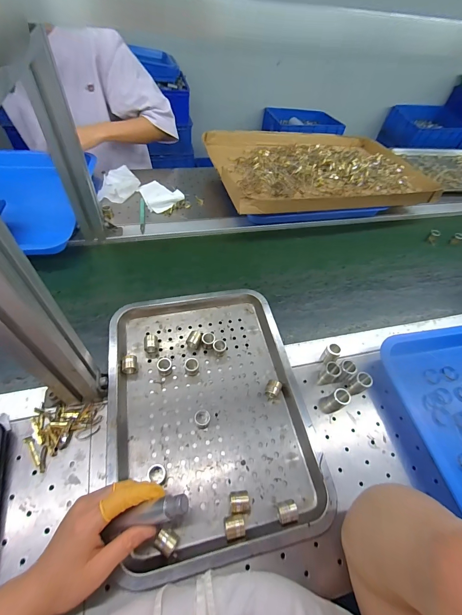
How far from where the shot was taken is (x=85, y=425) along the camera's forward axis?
0.359 m

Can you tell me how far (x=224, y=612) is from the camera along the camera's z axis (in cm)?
22.1

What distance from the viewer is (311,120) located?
1876mm

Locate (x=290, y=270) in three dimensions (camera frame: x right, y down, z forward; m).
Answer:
(0.121, -0.075, 0.570)

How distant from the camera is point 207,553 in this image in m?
0.292

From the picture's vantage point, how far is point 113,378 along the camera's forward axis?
380 mm

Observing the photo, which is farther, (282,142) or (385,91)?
(385,91)

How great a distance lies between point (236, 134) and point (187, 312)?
1.844ft

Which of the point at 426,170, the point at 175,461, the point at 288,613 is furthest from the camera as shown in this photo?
the point at 426,170

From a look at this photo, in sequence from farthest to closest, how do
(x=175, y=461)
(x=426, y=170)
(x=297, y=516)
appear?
1. (x=426, y=170)
2. (x=175, y=461)
3. (x=297, y=516)

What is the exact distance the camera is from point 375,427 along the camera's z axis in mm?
394

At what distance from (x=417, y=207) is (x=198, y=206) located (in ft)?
1.899

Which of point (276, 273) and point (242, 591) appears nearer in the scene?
point (242, 591)

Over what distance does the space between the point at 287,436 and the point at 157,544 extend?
0.185 m

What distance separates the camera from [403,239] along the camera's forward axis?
0.660m

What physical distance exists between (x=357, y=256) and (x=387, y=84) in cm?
198.5

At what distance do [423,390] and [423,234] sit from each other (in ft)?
1.414

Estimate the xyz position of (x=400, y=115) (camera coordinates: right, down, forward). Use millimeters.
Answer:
(1192, -1348, 1978)

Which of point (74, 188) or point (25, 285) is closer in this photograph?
point (25, 285)

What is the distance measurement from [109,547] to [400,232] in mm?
776

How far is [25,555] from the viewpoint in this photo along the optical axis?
0.285m

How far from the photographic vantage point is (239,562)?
0.961ft

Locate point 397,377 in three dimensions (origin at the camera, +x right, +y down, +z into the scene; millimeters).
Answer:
(248, 105, 419)
